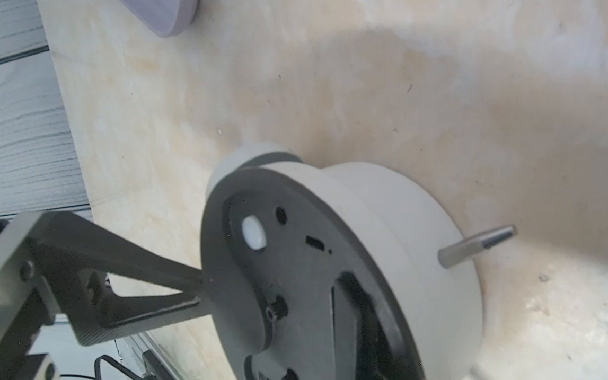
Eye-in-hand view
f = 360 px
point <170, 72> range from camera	28.1 centimeters
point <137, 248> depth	17.8 centimeters
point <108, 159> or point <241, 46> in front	point <241, 46>
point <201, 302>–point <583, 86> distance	17.5 centimeters
